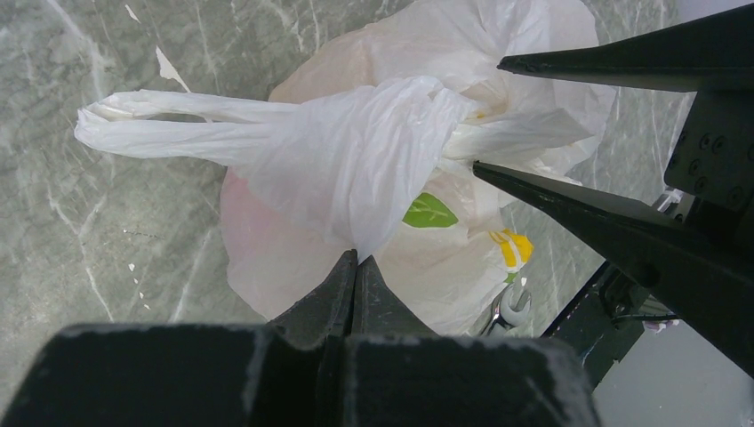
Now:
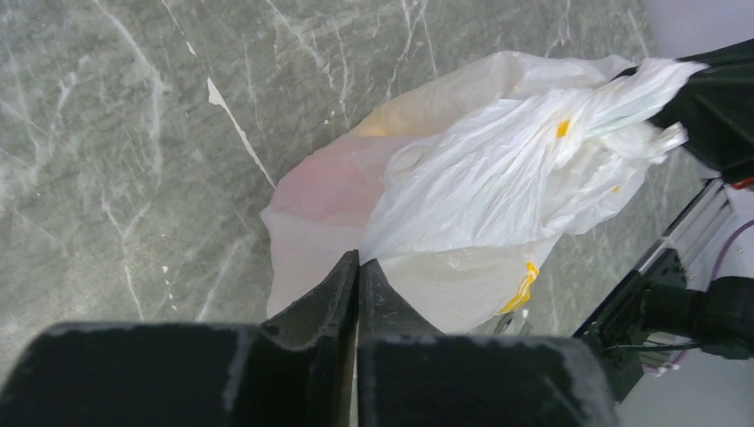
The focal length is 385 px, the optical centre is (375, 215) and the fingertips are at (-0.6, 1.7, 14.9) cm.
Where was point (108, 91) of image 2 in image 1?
[38, 70]
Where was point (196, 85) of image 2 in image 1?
[144, 57]
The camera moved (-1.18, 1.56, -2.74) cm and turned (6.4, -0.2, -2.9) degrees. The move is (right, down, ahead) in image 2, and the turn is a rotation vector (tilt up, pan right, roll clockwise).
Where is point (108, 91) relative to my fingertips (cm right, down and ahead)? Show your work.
Same point in image 1: (38, 70)
Lens distortion: small
Corrected for the turn = (38, 70) rotated by (-6.4, 0.2, 2.9) degrees = (59, 102)
Disparity in x = 59 - 108 = -49 px
Pixels from centre = 59 - 375 = -316 px
Depth = (focal length * move right - pixels from centre * move ahead) / disparity = (385 * (-1.18) - (-316) * (-2.74)) / (-49) = (-454.3 - 865.84) / (-49) = -1320.14 / (-49) = 26.9 cm
Right of the camera ≈ -18.9 cm
Down from the camera ≈ -8.8 cm
From the fingertips = (right, down, depth) - fingertips = (-18.9, -8.8, 26.9) - (-0.6, 1.7, 14.9) = (-18.3, -10.5, 12.0) cm
Between the fingers? no
